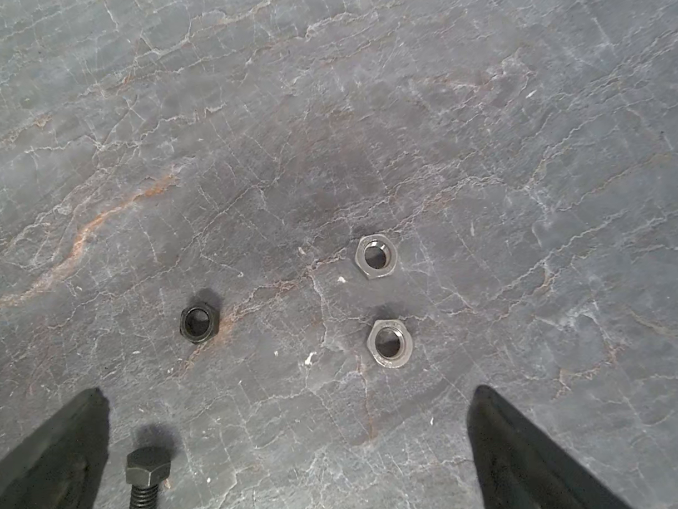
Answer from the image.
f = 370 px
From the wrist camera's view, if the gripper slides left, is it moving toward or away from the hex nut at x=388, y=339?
away from
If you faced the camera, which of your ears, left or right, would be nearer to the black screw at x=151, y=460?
right
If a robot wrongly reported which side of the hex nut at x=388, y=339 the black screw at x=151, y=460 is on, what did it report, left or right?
right
